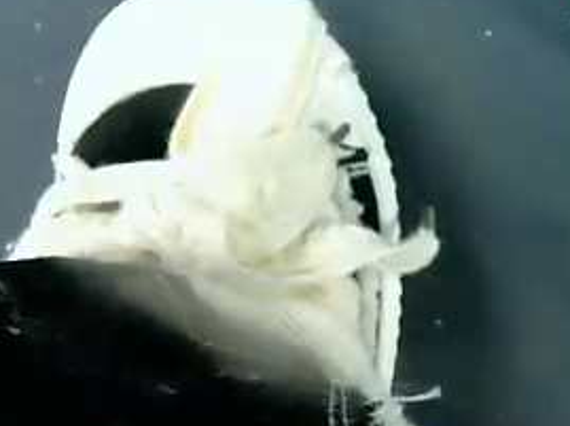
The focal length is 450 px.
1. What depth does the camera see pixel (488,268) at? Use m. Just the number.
0.145
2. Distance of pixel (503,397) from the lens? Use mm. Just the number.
141
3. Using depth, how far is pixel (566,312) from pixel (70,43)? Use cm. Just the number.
22.2
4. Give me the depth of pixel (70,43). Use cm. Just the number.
16.2
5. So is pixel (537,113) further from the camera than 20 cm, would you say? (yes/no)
no
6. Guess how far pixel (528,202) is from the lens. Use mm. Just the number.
147
